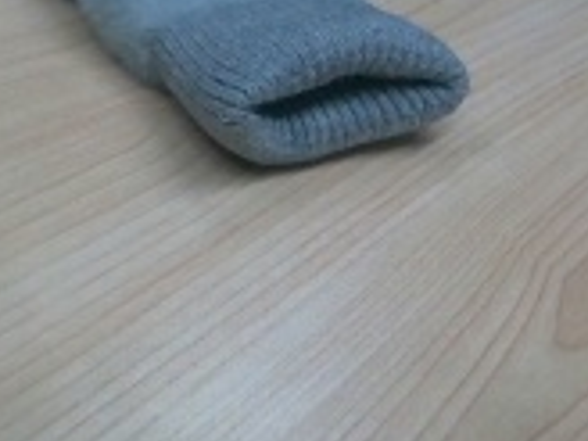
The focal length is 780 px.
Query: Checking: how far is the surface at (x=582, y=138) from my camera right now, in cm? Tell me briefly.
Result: The surface at (x=582, y=138) sits 26 centimeters from the camera.
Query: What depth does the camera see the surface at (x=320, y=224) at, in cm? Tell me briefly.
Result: Looking through the camera, the surface at (x=320, y=224) is about 21 centimeters away.
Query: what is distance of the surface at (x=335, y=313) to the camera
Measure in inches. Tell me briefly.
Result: Seen from the camera, the surface at (x=335, y=313) lies at a depth of 7 inches.
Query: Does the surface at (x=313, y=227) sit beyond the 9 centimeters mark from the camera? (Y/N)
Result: Y
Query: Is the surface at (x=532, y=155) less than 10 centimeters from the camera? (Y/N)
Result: N
